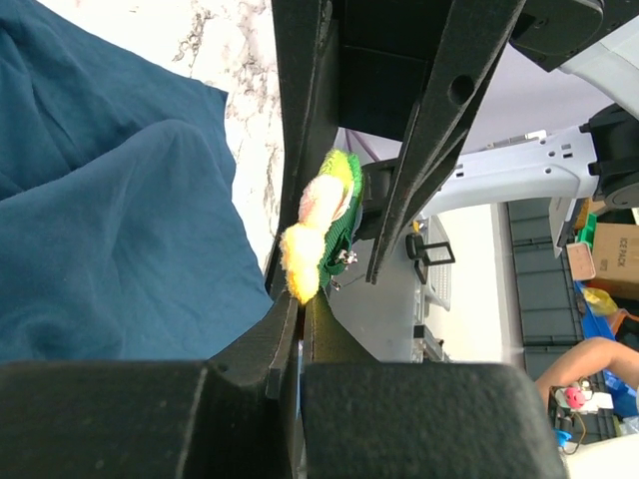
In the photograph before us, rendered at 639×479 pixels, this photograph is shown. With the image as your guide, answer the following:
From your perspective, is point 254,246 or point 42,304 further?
point 254,246

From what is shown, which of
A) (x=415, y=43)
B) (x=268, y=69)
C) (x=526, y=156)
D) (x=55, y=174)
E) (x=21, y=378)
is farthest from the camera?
(x=268, y=69)

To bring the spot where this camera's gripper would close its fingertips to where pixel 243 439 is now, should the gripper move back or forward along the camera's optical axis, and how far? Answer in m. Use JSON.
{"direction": "back", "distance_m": 0.097}

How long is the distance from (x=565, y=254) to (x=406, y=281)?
1.803 meters

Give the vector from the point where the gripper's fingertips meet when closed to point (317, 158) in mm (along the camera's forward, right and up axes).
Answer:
(22, 4, 57)

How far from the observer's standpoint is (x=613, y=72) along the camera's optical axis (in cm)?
25.5

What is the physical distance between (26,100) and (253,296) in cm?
25.7

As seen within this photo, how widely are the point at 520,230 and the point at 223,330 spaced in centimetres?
246.3

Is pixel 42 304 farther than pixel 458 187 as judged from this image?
No

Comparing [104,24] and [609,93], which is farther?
[104,24]

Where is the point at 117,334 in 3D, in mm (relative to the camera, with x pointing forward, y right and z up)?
(229, -121, -53)

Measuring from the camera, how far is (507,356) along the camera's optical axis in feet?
6.987

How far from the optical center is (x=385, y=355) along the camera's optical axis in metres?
0.736

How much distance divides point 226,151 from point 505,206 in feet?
8.284

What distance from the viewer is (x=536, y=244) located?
234.3 cm

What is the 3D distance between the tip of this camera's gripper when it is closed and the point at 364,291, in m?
0.548

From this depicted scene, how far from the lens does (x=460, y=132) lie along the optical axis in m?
0.165

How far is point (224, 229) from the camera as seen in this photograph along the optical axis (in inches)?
15.14

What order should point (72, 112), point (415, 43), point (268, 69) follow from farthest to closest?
point (268, 69), point (72, 112), point (415, 43)

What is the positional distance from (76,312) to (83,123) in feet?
0.535

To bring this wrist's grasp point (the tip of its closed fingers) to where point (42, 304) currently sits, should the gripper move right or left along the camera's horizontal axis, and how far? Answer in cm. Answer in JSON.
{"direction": "left", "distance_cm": 11.6}

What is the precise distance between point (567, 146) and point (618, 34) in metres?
0.193

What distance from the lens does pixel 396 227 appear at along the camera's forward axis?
156 millimetres

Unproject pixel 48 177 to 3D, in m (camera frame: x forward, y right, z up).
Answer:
(0.247, -0.175, 0.043)

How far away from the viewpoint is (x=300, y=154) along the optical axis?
0.155 meters

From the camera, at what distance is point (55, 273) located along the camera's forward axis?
169mm

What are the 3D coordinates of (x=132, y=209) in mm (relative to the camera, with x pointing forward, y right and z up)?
(292, -143, 27)
